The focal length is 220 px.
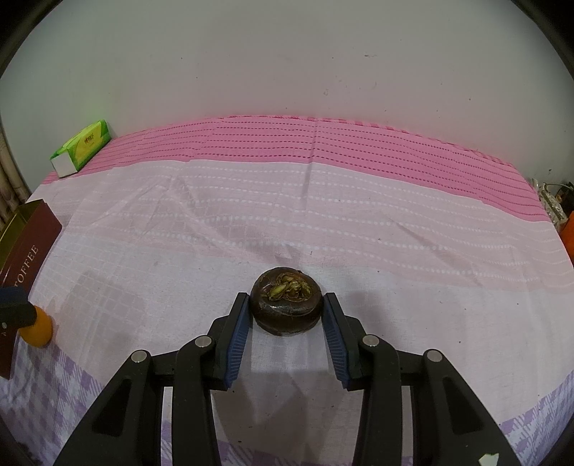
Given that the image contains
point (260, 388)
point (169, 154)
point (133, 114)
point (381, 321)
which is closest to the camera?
point (260, 388)

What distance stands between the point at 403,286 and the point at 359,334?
6.5 cm

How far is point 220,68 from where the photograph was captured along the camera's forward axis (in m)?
0.255

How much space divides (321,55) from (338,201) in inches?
9.50

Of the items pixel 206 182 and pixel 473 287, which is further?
pixel 206 182

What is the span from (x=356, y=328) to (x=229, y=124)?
1.055 feet

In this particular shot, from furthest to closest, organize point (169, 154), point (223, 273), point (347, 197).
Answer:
point (169, 154) > point (347, 197) > point (223, 273)

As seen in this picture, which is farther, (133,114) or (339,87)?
(133,114)

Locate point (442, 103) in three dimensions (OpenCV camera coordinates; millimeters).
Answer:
(254, -228, 235)

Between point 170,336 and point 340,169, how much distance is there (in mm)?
208

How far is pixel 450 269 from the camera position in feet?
0.442

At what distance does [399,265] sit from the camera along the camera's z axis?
138 mm

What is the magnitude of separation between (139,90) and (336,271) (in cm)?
45.8

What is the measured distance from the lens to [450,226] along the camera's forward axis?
164mm

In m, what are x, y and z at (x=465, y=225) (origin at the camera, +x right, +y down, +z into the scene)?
(0.177, -0.018, 0.165)

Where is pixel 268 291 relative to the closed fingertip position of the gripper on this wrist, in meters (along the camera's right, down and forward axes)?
(-0.010, -0.012, -0.019)

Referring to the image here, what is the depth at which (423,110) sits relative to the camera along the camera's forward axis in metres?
0.257

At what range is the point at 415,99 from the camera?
9.75 inches

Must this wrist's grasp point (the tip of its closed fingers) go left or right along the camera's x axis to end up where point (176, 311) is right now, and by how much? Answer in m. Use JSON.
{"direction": "left", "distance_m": 0.069}

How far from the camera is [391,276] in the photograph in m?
0.133

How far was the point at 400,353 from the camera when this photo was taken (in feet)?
0.235

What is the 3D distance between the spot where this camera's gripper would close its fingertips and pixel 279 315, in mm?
27

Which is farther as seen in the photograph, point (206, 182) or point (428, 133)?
point (428, 133)

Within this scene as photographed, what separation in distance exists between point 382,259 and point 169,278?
146 mm

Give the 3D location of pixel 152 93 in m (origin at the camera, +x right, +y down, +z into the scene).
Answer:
(-0.246, -0.277, 0.281)

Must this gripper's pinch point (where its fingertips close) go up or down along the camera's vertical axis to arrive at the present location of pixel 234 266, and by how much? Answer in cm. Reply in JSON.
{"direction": "up", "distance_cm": 2.1}

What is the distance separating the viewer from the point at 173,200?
0.187 meters
